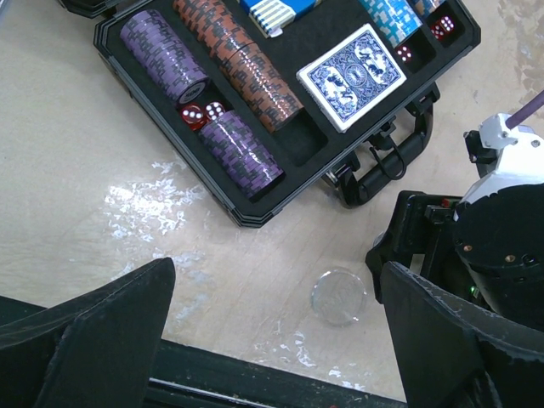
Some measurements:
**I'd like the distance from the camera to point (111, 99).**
34.7 centimeters.

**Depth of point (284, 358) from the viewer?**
36.2 centimeters.

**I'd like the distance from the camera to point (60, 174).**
33.4 centimeters.

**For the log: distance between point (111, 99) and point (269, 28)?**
15.8 centimeters.

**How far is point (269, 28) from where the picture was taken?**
32.0 centimeters.

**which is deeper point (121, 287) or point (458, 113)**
Point (458, 113).

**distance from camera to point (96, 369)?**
9.2 centimeters.

